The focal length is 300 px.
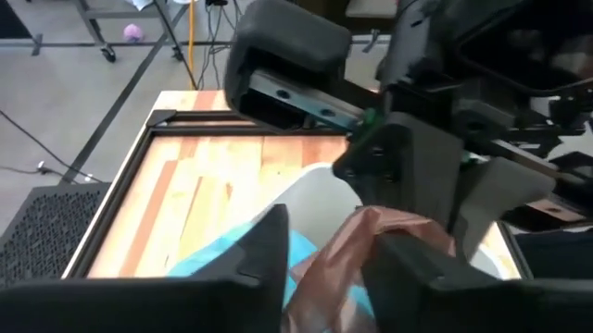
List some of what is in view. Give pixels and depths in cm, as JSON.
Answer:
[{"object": "crumpled brown paper wad", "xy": [365, 242], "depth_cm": 8.9}]

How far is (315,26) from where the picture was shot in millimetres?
103

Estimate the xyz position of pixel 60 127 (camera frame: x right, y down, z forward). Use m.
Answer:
(-1.554, -0.277, 1.936)

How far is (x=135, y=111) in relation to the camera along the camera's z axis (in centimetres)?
203.7

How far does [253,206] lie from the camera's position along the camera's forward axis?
0.59 metres

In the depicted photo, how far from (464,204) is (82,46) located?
3.43 m

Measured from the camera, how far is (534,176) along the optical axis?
0.11 meters

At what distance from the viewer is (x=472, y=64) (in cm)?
11.1

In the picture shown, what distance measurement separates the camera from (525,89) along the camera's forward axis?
11.3 centimetres

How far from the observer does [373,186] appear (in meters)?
0.14

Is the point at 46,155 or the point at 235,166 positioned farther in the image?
the point at 46,155

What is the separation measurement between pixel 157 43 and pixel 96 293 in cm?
303.3

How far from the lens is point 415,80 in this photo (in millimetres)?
119

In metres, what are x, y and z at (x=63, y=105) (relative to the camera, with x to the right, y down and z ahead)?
(-1.656, -0.449, 2.086)

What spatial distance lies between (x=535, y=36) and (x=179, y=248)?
559mm

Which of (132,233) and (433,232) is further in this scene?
(132,233)

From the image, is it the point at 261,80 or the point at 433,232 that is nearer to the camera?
the point at 433,232
